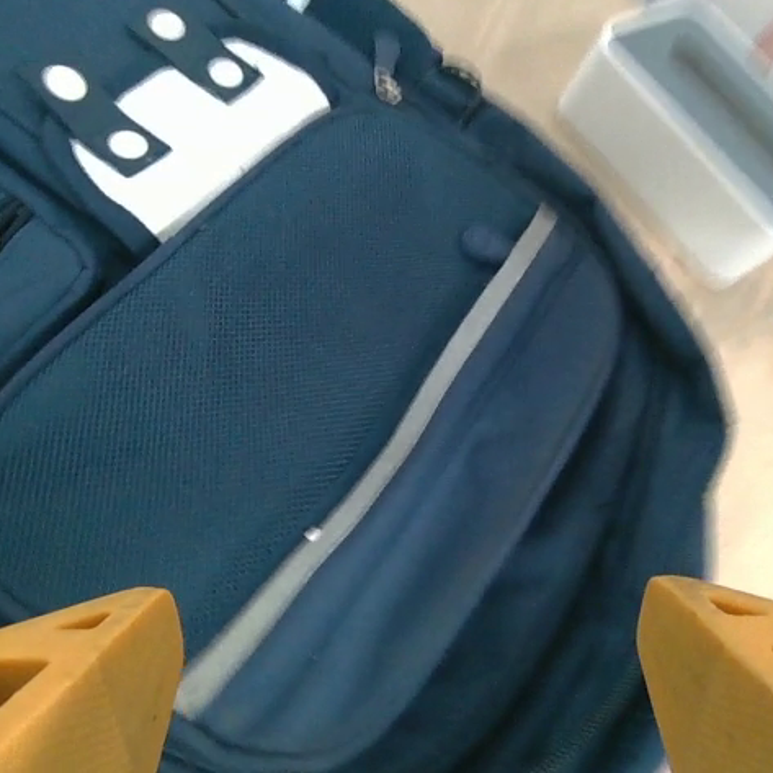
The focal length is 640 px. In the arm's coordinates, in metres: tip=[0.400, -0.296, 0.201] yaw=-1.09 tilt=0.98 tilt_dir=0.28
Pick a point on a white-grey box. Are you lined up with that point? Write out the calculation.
White-grey box: at (716, 136)
Spot straight below the gripper: (294, 661)
Error right in the picture ≈ 0.240 m
Error up in the picture ≈ 0.311 m
Picture right, in the arm's axes = (cos(yaw), sin(yaw)) = (cos(-1.09), sin(-1.09)) = (0.462, -0.887)
Picture up, in the arm's axes = (-sin(yaw), cos(yaw)) = (0.887, 0.462)
Move = error right × picture right + error up × picture up = 0.240 × (0.462, -0.887) + 0.311 × (0.887, 0.462) = (0.387, -0.069) m
Target = tip + move = (0.400, -0.296) + (0.387, -0.069) = (0.787, -0.365) m
Length of the move = √(0.387² + (-0.069)²) = 0.393 m
Lined up (within 0.02 m)? 0.393 ≥ 0.02, so no
